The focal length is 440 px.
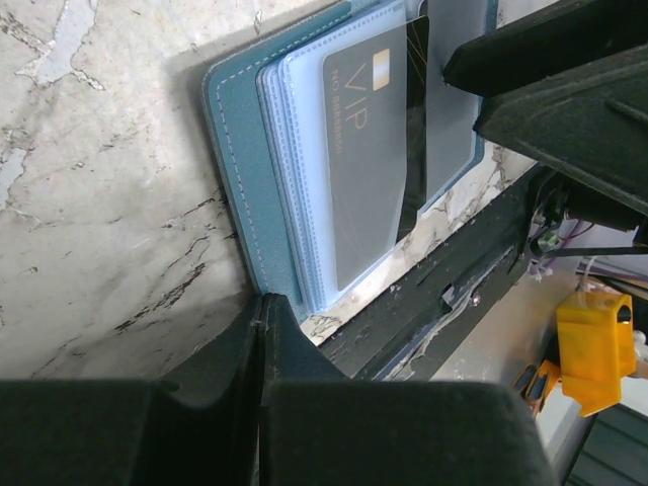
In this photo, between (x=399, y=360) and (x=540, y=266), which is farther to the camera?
(x=540, y=266)

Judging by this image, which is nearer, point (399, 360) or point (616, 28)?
point (616, 28)

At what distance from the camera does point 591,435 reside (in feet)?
7.74

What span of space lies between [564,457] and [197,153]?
2.76m

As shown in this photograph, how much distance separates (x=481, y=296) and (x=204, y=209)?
0.29 m

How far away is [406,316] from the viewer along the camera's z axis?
0.27 meters

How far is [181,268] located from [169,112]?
43 millimetres

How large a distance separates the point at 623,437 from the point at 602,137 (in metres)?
2.83

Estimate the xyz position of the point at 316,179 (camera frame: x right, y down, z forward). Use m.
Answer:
(-0.003, -0.019, 0.133)

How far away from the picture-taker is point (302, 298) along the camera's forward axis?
0.517ft

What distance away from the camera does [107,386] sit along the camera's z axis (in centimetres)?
3.2

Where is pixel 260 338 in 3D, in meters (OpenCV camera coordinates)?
(-0.015, 0.022, 0.102)

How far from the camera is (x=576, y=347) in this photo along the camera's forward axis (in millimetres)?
710

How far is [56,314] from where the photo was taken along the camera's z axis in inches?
3.82

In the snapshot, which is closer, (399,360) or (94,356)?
(94,356)

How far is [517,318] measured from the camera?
20.20 inches

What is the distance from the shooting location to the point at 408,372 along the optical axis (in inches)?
11.13

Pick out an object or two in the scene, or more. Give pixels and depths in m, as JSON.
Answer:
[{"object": "black credit card marked VIP", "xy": [365, 162], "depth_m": 0.149}]
